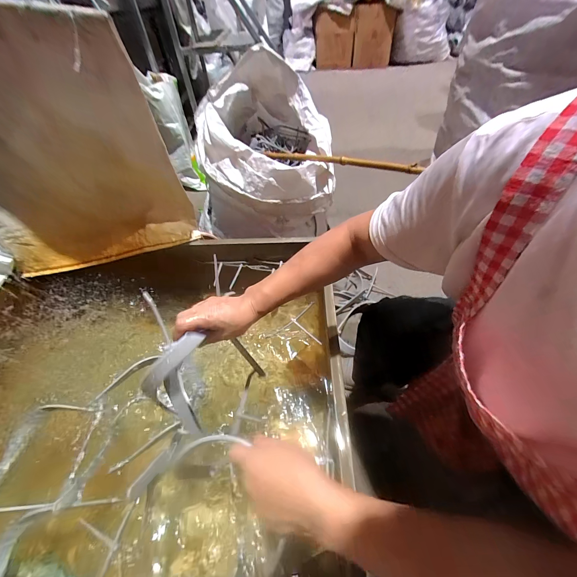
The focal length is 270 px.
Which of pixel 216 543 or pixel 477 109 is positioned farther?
pixel 477 109

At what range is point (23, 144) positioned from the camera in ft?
1.967

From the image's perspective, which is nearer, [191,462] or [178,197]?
[191,462]

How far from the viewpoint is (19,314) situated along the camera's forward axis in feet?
2.236

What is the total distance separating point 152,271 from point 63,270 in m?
0.254

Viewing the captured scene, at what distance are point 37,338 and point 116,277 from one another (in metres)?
0.227

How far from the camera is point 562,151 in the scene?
0.162 meters

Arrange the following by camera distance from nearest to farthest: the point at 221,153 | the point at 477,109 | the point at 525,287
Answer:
1. the point at 525,287
2. the point at 221,153
3. the point at 477,109

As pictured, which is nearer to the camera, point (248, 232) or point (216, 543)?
point (216, 543)

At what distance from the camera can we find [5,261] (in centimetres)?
69.5

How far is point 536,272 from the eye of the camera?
0.188 m

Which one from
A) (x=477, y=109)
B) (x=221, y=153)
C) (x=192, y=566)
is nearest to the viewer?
(x=192, y=566)

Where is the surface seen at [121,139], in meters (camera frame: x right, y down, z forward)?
(-0.381, -0.341, 0.611)

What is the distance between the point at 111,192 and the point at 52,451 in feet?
2.028

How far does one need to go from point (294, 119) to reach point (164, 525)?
3.963 feet

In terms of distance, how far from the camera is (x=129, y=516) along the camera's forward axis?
1.397 ft

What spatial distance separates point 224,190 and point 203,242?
0.168 m

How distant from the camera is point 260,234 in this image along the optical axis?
869mm

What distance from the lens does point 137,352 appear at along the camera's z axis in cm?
62.3

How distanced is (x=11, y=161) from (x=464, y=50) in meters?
1.445

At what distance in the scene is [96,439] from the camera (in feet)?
1.685

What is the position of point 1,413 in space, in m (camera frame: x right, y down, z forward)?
(-0.580, 0.252, 0.541)

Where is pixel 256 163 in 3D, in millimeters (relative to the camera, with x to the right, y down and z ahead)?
(-86, -333, 715)
